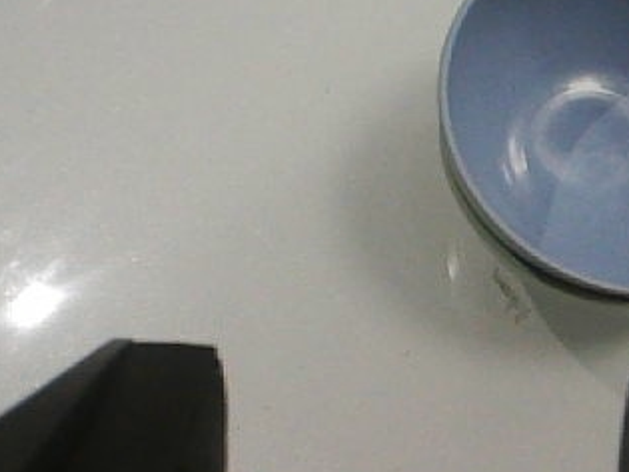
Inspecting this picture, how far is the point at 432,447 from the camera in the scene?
13.75 inches

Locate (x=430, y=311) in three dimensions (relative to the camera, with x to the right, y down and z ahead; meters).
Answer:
(0.044, 0.029, 0.370)

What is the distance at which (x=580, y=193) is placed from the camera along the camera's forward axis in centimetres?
36.5

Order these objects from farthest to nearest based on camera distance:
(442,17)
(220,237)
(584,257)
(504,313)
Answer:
1. (442,17)
2. (220,237)
3. (504,313)
4. (584,257)

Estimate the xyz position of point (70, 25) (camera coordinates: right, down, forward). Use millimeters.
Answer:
(-108, -94, 453)

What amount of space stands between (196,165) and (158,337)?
0.074 m

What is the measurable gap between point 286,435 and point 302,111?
0.447 ft

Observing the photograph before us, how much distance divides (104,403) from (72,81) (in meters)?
0.357

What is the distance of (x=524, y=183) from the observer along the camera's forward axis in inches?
14.32

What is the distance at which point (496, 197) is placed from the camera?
351mm

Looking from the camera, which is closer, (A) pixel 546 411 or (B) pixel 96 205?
(A) pixel 546 411

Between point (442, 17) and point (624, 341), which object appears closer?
point (624, 341)

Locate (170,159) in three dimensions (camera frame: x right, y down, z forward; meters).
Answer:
(-0.059, -0.032, 0.416)

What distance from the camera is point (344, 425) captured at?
0.358 meters

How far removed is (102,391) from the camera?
104 mm

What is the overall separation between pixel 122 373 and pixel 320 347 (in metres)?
0.266

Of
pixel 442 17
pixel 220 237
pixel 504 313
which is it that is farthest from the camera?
pixel 442 17

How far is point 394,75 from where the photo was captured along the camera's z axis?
0.417 m

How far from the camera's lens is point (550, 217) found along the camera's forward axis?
1.169 ft

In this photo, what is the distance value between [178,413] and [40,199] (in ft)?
1.086

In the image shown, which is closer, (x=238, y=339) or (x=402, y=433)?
(x=402, y=433)

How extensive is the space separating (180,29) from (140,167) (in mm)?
70

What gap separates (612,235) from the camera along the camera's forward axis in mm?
350
